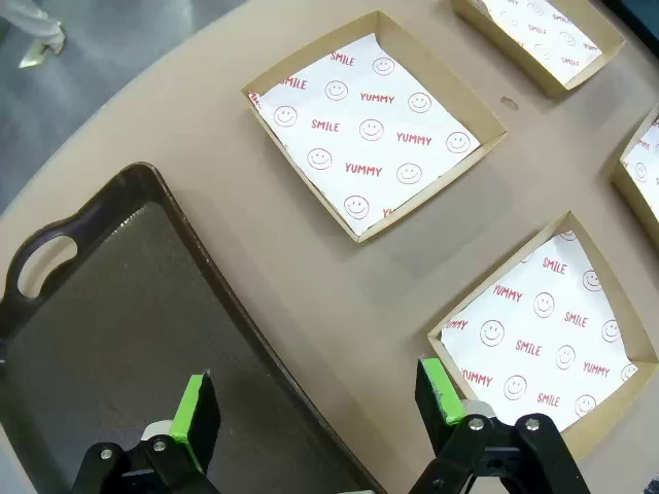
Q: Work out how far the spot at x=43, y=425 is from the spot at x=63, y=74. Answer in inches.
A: About 79.4 in
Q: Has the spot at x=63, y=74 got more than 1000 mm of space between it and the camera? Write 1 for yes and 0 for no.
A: 1
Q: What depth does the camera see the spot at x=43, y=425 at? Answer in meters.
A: About 0.249 m
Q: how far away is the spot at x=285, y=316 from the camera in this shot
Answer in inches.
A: About 9.9 in
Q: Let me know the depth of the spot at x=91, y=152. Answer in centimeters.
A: About 29.1 cm
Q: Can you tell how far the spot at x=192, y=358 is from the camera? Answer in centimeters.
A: About 24.7 cm
